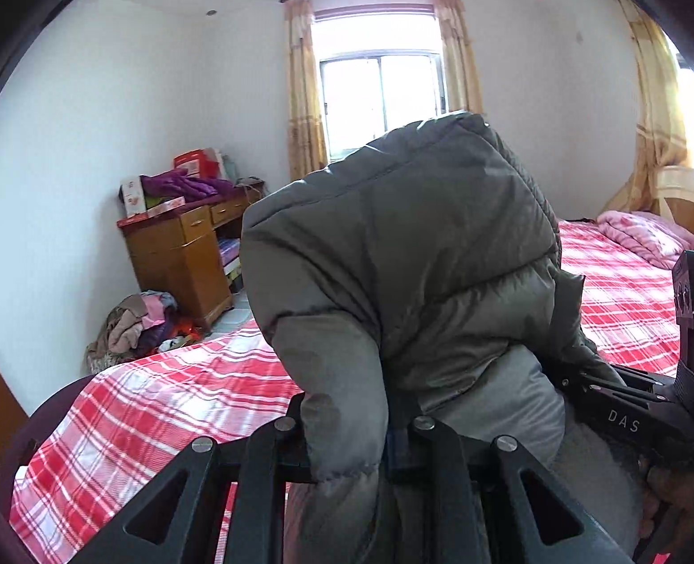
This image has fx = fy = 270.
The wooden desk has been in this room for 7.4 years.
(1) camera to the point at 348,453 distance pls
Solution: 2.5 inches
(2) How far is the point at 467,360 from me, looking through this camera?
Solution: 4.1 inches
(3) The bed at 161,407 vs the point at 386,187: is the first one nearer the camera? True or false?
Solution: false
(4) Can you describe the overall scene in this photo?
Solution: A puffy dark grey garment is held up by black grippers in a bright bedroom. Behind it is a bed with a red and white plaid cover, along with a wooden desk piled with items. Light comes in through a window with patterned yellowish curtains.
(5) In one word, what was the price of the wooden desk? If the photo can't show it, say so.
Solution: Unknown
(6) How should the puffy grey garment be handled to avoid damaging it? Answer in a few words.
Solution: Grip gently, without snagging the fabric.
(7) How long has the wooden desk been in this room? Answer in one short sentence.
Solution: The wooden desk has been in this room for 7.4 years.
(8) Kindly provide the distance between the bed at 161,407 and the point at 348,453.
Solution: 14.6 inches
